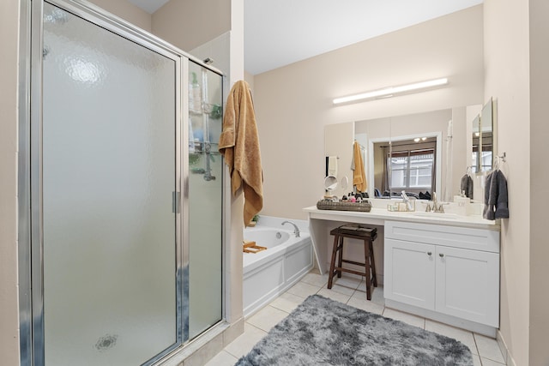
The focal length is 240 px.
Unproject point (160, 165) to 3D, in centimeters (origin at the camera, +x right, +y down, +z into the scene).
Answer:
(-63, -10, 135)

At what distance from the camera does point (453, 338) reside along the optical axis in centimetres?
173

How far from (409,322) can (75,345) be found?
2.15 meters

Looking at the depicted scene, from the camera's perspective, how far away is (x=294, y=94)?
3.19 metres

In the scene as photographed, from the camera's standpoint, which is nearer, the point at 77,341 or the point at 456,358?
the point at 77,341

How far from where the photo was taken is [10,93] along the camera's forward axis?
1.95 feet

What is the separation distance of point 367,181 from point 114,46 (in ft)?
8.09

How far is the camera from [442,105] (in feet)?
7.67

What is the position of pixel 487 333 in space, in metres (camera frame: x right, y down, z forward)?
(1.54, 1.08, 1.75)

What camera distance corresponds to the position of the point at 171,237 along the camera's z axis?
141 cm

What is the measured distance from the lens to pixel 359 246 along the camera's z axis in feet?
9.16

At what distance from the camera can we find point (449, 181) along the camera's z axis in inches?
91.0

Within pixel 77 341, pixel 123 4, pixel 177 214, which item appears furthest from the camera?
pixel 123 4

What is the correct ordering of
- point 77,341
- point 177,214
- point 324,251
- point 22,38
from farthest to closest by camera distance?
point 324,251 → point 177,214 → point 77,341 → point 22,38

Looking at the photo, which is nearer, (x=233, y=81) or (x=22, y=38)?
(x=22, y=38)

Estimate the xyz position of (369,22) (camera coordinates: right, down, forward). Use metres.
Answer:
(0.93, -1.58, 2.38)

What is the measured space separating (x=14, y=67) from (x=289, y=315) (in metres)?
2.10

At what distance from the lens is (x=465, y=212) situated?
2.14 meters

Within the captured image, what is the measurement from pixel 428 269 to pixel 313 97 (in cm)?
222

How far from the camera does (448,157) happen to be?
7.60 feet

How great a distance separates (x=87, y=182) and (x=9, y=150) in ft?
1.69

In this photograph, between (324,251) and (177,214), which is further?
(324,251)

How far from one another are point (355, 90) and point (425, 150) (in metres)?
0.99
